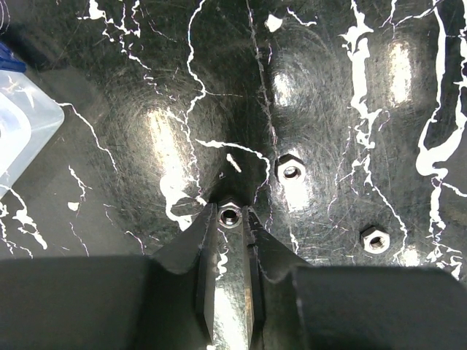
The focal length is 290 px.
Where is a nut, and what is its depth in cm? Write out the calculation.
Position in the image: (375, 240)
Edge pixels: (361, 234), (387, 247)
Apparent size = √((387 - 361)² + (247 - 234)²) = 29 px
True size ≈ 1.5 cm
Distance from the camera = focal length × true size / apparent size = 290 × 1.5 / 29 = 15.0 cm
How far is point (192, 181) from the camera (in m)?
0.15
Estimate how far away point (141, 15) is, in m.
0.12
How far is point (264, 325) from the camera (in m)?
0.07
